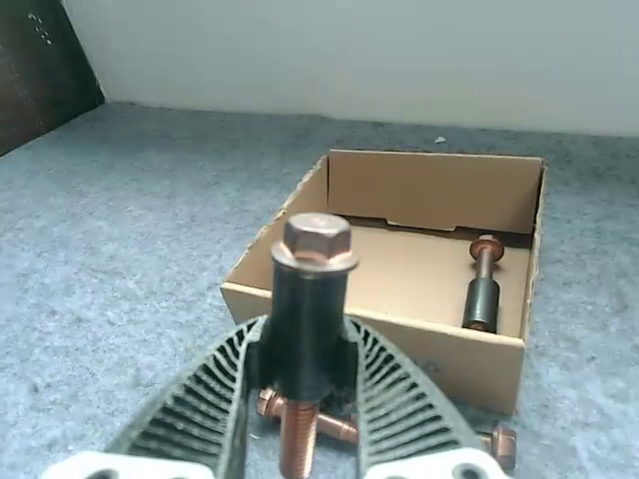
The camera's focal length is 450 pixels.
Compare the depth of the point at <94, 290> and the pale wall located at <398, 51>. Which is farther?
pale wall located at <398, 51>
